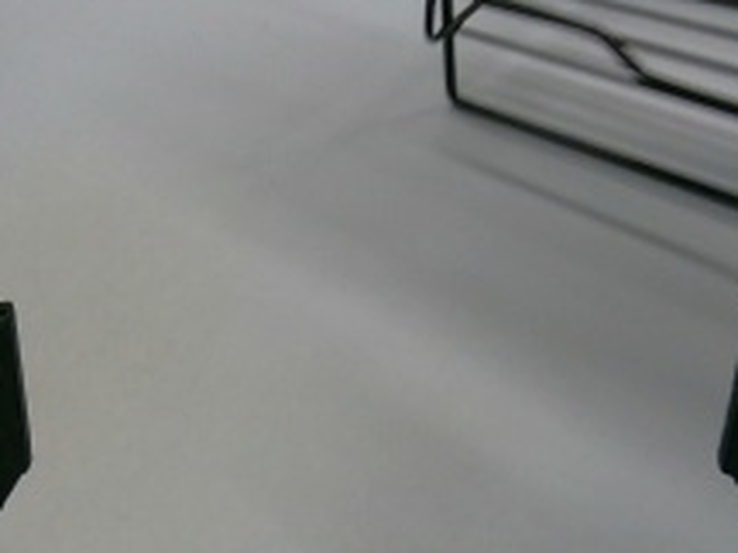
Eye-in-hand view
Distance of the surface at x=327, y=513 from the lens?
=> 18.4 centimetres or so.
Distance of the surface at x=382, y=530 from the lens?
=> The camera is 18.0 centimetres from the surface at x=382, y=530.
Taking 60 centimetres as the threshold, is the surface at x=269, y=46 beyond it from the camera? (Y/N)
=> N.
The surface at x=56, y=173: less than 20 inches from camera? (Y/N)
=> Y.
